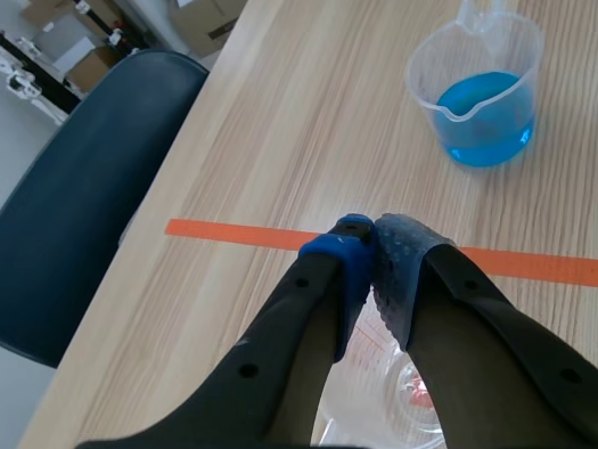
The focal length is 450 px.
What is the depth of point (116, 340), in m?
0.45
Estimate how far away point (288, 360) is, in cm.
7.2
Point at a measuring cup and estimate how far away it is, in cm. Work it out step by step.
Position in the image: (472, 73)
Edges: (433, 33), (533, 128)
Size in pixels = √((533 − 433)² + (128 − 33)²) = 138 px
Actual size ≈ 10.4 cm
Distance = focal length × actual size / size in pixels = 450 × 10.4 / 138 = 33.9 cm
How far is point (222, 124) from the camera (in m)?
0.55
